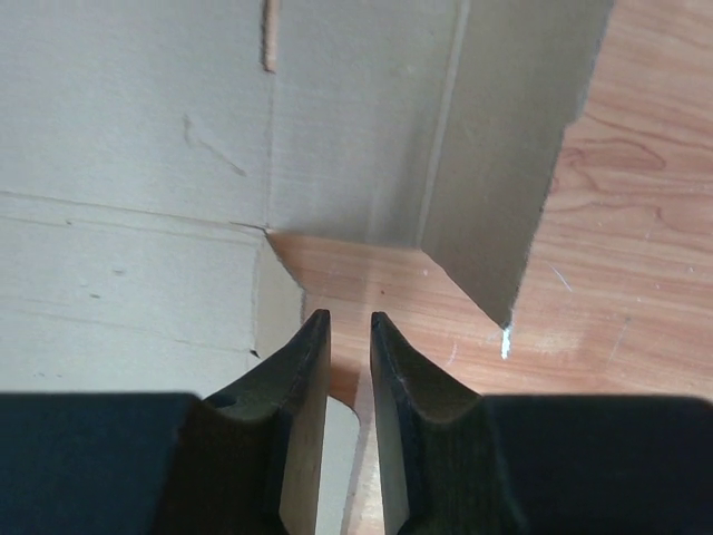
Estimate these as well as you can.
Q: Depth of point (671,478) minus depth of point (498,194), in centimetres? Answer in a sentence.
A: My estimate is -9.7 centimetres.
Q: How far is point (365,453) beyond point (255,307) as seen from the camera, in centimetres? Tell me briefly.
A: Approximately 3.4 centimetres.
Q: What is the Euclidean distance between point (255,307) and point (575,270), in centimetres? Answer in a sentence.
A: My estimate is 13.7 centimetres.
